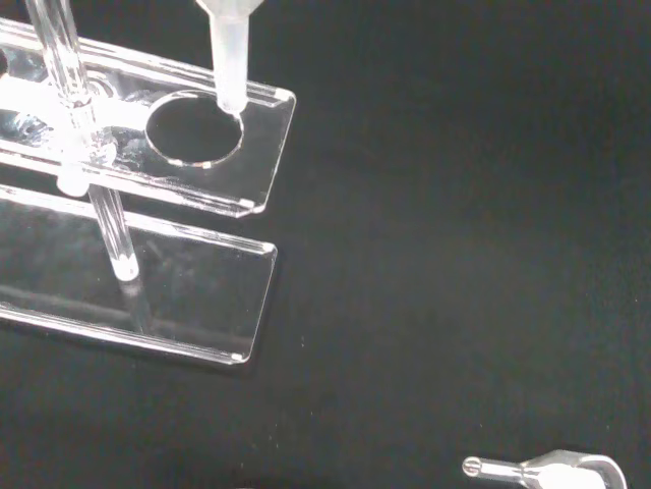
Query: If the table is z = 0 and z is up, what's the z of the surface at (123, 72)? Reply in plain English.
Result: Its height is 18 cm.
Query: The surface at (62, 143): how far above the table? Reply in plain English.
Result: It's 18 cm up.
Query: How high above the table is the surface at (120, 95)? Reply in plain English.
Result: It's 18 cm up.
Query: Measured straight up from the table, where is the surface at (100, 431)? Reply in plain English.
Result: Its height is 0 cm.
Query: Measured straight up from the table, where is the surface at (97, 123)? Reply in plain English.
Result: Its height is 18 cm.
